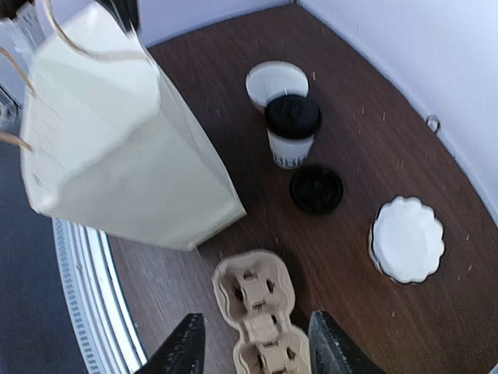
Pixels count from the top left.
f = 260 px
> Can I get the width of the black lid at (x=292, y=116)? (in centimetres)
8.0 cm
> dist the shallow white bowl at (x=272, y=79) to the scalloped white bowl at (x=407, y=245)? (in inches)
15.9 in
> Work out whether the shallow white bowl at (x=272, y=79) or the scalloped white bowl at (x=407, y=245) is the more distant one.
the shallow white bowl
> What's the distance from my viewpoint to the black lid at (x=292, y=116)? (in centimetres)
36.3 cm
